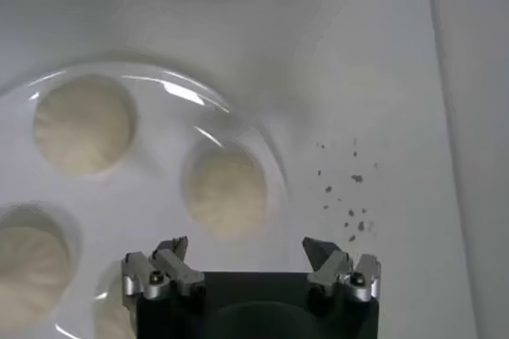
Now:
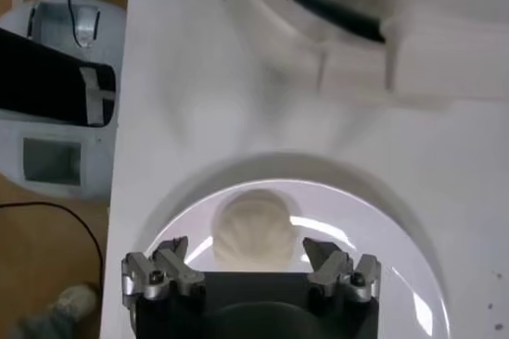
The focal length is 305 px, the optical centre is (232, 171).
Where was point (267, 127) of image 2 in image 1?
[92, 27]
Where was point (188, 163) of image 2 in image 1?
[4, 66]
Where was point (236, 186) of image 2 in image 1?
[55, 72]
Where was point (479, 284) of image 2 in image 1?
[308, 156]
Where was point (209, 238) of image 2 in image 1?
[31, 134]
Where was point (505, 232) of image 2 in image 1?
[319, 109]
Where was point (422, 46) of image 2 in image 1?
out of view
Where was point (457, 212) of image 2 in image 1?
[280, 96]
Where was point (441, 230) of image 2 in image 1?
[270, 112]
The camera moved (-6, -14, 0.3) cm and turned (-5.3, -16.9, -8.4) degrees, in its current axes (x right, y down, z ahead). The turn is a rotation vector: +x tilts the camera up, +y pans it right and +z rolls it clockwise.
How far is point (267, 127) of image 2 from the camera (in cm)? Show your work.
Match in image 1: (92, 27)
Lens distortion: small
Corrected for the turn = (92, 27) rotated by (5.3, 16.9, 8.4) degrees = (209, -9)
Shift in y = -9 - 127 = -136 px
Pixels from centre = -9 - 171 = -180 px
Depth = (focal length · move down - pixels from centre · move ahead) / shift = (305 · (-14) - (-180) · 0.3) / (-136) = (-4270 - (-54)) / (-136) = -4216 / (-136) = 31.0 cm
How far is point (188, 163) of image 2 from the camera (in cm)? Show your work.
Match in image 1: (4, 66)
Lens distortion: small
Corrected for the turn = (4, 66) rotated by (5.3, 16.9, 8.4) degrees = (133, 28)
Shift in y = 28 - 163 = -135 px
Pixels from centre = 28 - 171 = -143 px
Depth = (focal length · move down - pixels from centre · move ahead) / shift = (305 · (-14) - (-143) · 0.3) / (-135) = (-4270 - (-42.9)) / (-135) = -4227.1 / (-135) = 31.3 cm
